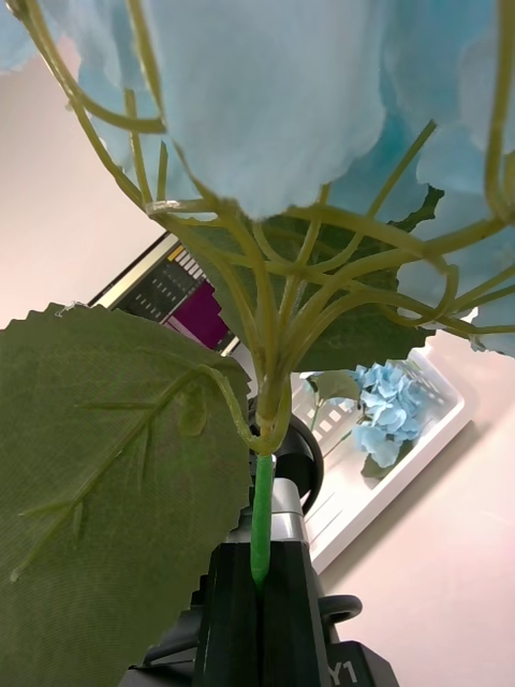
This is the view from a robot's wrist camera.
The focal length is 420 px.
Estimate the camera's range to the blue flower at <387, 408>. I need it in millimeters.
554
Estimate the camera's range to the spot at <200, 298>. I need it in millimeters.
2115
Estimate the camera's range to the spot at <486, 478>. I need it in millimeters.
452
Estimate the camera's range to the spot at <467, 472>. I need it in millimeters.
476
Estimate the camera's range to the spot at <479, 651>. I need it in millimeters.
341
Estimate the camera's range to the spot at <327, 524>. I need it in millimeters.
594
